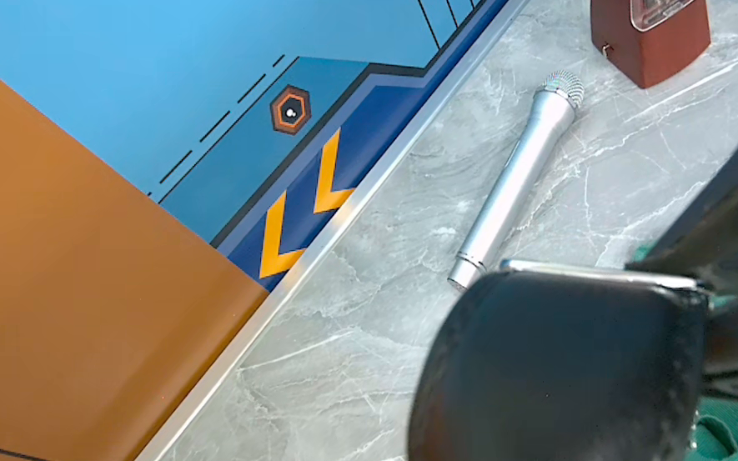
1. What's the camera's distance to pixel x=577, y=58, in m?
approx. 0.594 meters
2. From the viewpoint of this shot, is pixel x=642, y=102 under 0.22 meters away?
nope
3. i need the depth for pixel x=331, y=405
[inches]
approx. 20.5 inches
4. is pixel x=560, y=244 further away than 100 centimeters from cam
nope
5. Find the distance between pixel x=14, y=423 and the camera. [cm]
approx. 52.3 centimeters
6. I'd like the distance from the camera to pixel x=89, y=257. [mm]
approx. 506 millimeters
